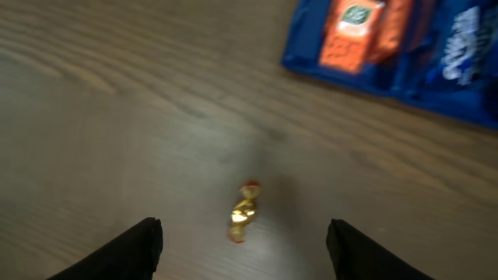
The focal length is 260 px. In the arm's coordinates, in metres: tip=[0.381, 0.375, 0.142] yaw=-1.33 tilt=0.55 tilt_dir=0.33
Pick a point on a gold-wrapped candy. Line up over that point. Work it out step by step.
Gold-wrapped candy: pixel (244, 211)
Where the gripper would land: (256, 182)
Offset right in the image ≈ -0.010 m
Offset up in the image ≈ -0.024 m
Image right, in the arm's axes = (cos(yaw), sin(yaw)) = (cos(-1.33), sin(-1.33)) = (0.238, -0.971)
Image up, in the arm's axes = (-sin(yaw), cos(yaw)) = (0.971, 0.238)
Move = offset right × image right + offset up × image up = -0.010 × (0.238, -0.971) + (-0.024) × (0.971, 0.238) = (-0.026, 0.004) m
Goal = tip + move = (0.381, 0.375) + (-0.026, 0.004) = (0.355, 0.379) m
Length of the move = √((-0.026)² + 0.004²) = 0.026 m
Lined up to begin with (within 0.02 m)? 0.026 ≥ 0.02, so no
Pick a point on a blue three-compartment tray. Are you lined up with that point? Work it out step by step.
Blue three-compartment tray: pixel (393, 78)
Where the gripper would land: (256, 182)
Offset right in the image ≈ 0.109 m
Offset up in the image ≈ 0.092 m
Image right, in the arm's axes = (cos(yaw), sin(yaw)) = (cos(-1.33), sin(-1.33)) = (0.238, -0.971)
Image up, in the arm's axes = (-sin(yaw), cos(yaw)) = (0.971, 0.238)
Move = offset right × image right + offset up × image up = 0.109 × (0.238, -0.971) + 0.092 × (0.971, 0.238) = (0.115, -0.084) m
Goal = tip + move = (0.381, 0.375) + (0.115, -0.084) = (0.496, 0.291) m
Length of the move = √(0.115² + (-0.084)²) = 0.142 m
Lined up (within 0.02 m)? 0.142 ≥ 0.02, so no
